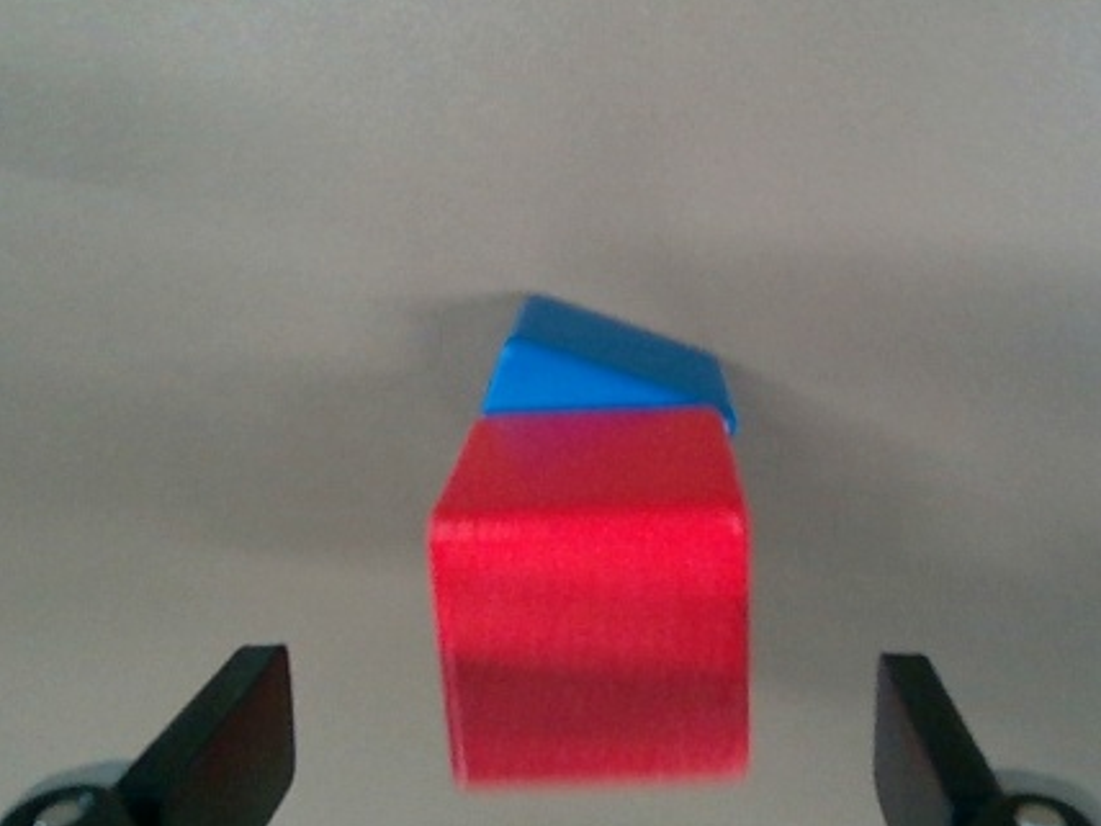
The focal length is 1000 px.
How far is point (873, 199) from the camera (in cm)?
23.8
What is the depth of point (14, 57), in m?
0.229
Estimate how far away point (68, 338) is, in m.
0.244
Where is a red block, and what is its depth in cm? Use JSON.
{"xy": [587, 531], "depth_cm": 15.1}
